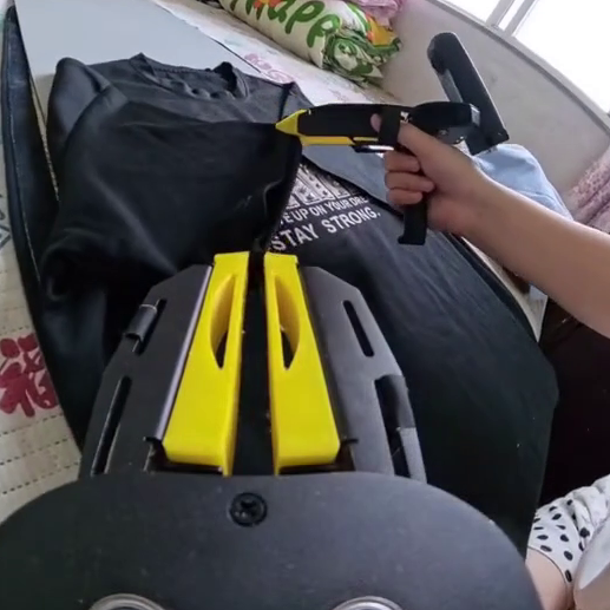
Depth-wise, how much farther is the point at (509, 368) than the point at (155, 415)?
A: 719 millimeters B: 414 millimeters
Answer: B
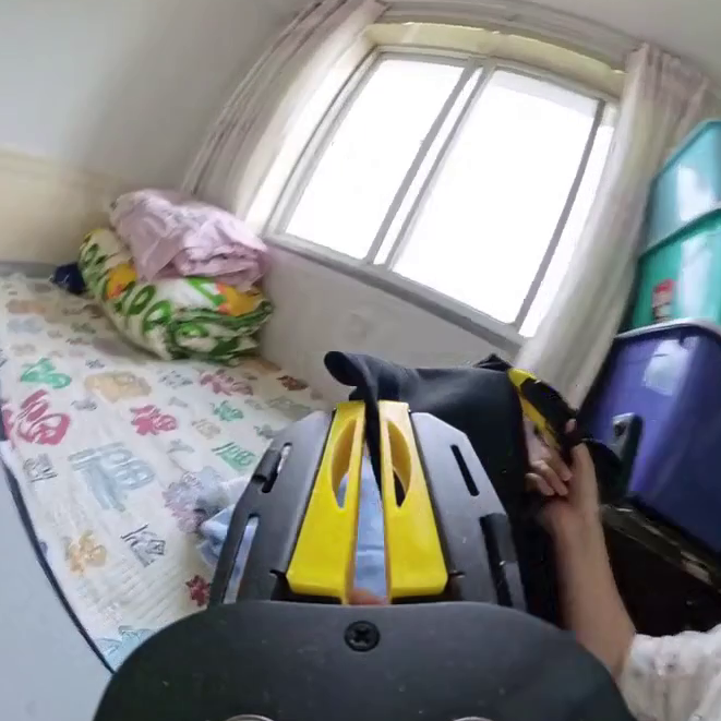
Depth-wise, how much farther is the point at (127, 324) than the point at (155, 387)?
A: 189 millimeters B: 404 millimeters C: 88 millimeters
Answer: A
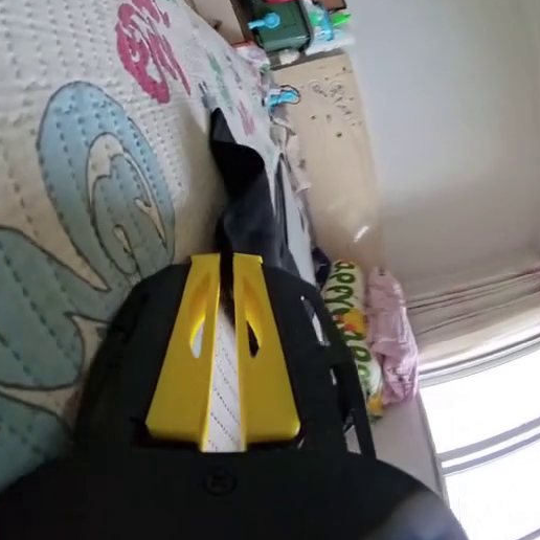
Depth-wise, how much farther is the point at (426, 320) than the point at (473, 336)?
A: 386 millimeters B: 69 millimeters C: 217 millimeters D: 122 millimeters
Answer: A
